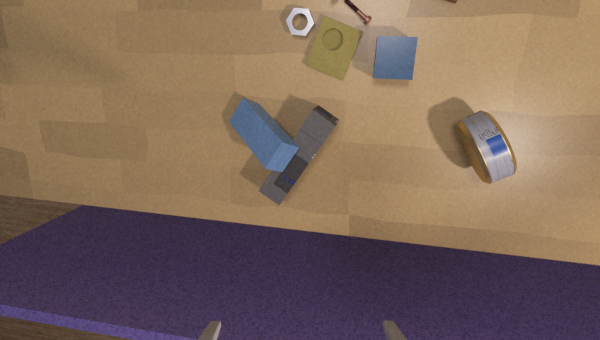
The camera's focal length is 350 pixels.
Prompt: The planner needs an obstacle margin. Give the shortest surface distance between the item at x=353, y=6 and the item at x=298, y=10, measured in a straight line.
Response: 4 cm

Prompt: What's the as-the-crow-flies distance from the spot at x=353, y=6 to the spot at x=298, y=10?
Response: 7 cm

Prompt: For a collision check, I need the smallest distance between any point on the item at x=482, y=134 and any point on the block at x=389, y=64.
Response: 8 cm

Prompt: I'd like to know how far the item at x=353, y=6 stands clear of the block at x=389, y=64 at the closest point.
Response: 2 cm

